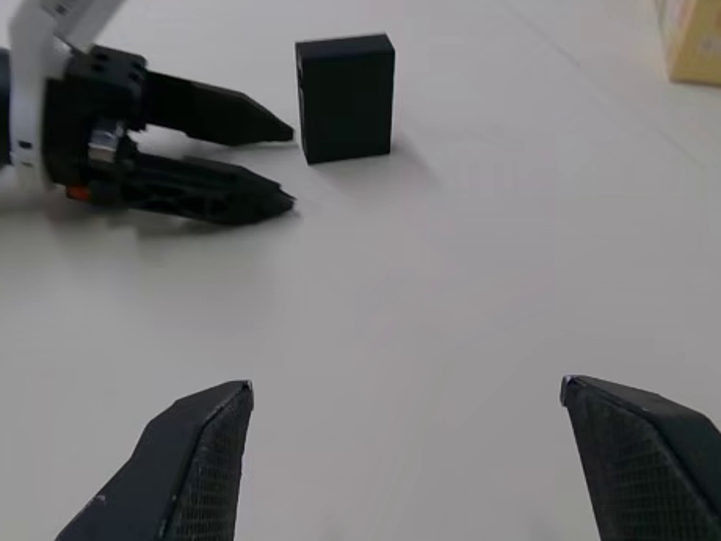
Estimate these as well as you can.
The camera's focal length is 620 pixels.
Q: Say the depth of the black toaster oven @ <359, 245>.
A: Not visible.
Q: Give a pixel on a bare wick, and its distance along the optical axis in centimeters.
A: Bare wick not visible.
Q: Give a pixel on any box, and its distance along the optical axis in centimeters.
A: <347, 98>, 30.7 centimetres
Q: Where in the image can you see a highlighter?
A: No highlighter visible.
